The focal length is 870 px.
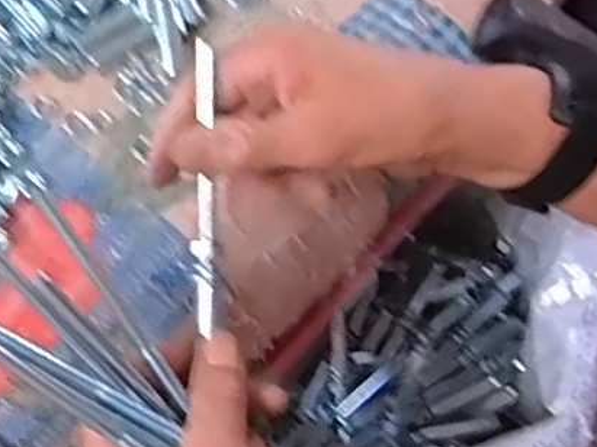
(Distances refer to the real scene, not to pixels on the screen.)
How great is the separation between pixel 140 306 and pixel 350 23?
0.633 feet

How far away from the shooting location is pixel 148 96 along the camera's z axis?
1.509 ft

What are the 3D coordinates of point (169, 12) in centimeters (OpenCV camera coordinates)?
(-7.1, -11.7, 47.1)

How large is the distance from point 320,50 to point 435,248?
12.44 inches

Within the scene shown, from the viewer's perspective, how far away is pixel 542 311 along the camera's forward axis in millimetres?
509

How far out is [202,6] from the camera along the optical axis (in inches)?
19.22

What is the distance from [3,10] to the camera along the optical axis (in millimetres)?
466

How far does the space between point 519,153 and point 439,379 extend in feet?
0.859

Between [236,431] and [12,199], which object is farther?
[12,199]

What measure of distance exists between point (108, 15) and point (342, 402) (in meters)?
0.282

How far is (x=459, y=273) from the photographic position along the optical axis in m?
0.629

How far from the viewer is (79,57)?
469 millimetres

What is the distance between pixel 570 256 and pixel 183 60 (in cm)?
24.4

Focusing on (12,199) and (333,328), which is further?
(333,328)

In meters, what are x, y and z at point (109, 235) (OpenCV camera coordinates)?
(-0.093, 0.006, 0.423)

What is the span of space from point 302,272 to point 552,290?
153 mm

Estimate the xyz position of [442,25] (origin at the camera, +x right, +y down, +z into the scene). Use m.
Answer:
(0.076, -0.106, 0.471)

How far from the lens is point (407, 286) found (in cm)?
65.5

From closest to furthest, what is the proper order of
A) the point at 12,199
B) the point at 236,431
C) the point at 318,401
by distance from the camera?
the point at 236,431 < the point at 12,199 < the point at 318,401

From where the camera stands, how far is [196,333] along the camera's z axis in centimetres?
35.8

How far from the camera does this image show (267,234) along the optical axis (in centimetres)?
43.0

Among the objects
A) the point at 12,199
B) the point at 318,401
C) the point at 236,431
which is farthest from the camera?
the point at 318,401

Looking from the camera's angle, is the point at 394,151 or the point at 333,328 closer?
the point at 394,151
